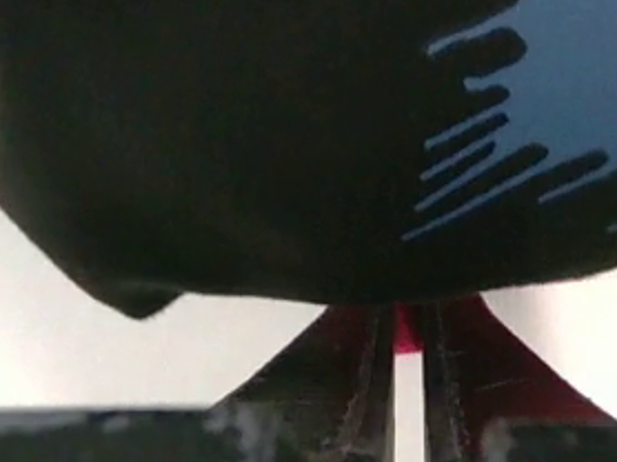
> Tell me the distance between the camera and the surface at (451, 398).
About 8.2 cm.
> Say whether the surface at (447, 369) is located less than 20 cm from the camera that shot this. Write 1 for yes and 0 for no.
1
> Can you measure the surface at (58, 438) to the surface at (467, 412)?
Around 5.0 cm.
> How far is the surface at (58, 438) from me, looking through this camera?
Looks like 3.5 cm.
> What is the distance between the camera and the surface at (245, 396)?
It's about 8.5 cm away.
